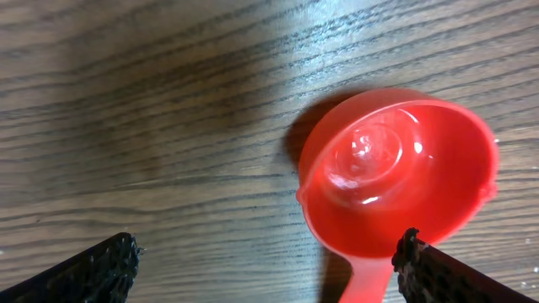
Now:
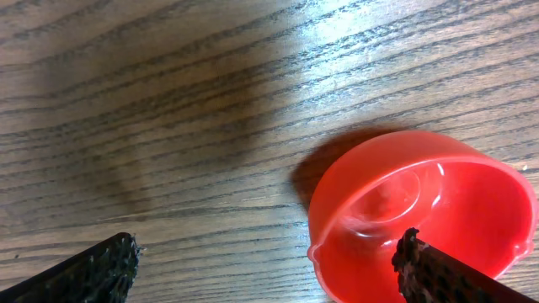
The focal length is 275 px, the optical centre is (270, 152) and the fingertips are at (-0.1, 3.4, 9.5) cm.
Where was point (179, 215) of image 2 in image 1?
[184, 184]
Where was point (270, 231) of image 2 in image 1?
[266, 199]
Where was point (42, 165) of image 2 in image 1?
[62, 136]
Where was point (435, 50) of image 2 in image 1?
[412, 32]
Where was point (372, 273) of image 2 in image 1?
[360, 226]
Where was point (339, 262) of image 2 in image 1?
[328, 214]
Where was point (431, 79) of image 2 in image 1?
[409, 58]
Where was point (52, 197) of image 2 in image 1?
[70, 165]
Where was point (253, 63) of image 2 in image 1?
[250, 43]
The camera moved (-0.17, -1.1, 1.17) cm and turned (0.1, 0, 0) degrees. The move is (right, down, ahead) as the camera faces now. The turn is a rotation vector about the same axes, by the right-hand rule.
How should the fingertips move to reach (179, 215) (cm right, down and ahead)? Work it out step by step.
In image 1: (184, 184)
Lens distortion: small
Corrected for the turn = (184, 184) rotated by (-0.1, 0, 0) degrees = (184, 184)
Parallax in y = 184 − 215 = -31 px
Pixels from centre = 184 − 152 = 32 px
Depth = (focal length × move down − pixels from centre × move ahead) ÷ parallax = (275 × (-1.1) − 32 × 1.17) ÷ (-31) = (-302.5 − 37.44) ÷ (-31) = -339.94 ÷ (-31) = 11.0 cm
Right of the camera = (x − centre x) × depth ÷ focal length = (179 − 270) × 11.0 ÷ 275 = -3.6 cm
Down from the camera = (y − centre y) × depth ÷ focal length = (215 − 152) × 11.0 ÷ 275 = 2.5 cm
Offset = (right, down, depth) − fingertips = (-3.6, 2.5, 11.0) − (-0.1, 3.4, 9.5) = (-3.5, -0.9, 1.5) cm
Would closing now pinch that exact spot? no
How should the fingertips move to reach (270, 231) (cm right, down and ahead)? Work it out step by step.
In image 1: (266, 199)
Lens distortion: small
Corrected for the turn = (266, 199) rotated by (-0.1, 0, 0) degrees = (266, 199)
Parallax in y = 199 − 231 = -32 px
Pixels from centre = 199 − 152 = 47 px
Depth = (focal length × move down − pixels from centre × move ahead) ÷ parallax = (275 × (-1.1) − 47 × 1.17) ÷ (-32) = (-302.5 − 54.99) ÷ (-32) = -357.49 ÷ (-32) = 11.2 cm
Right of the camera = (x − centre x) × depth ÷ focal length = (270 − 270) × 11.2 ÷ 275 = 0.0 cm
Down from the camera = (y − centre y) × depth ÷ focal length = (231 − 152) × 11.2 ÷ 275 = 3.2 cm
Offset = (right, down, depth) − fingertips = (0.0, 3.2, 11.2) − (-0.1, 3.4, 9.5) = (0.1, -0.2, 1.7) cm
Would closing now pinch that exact spot? no
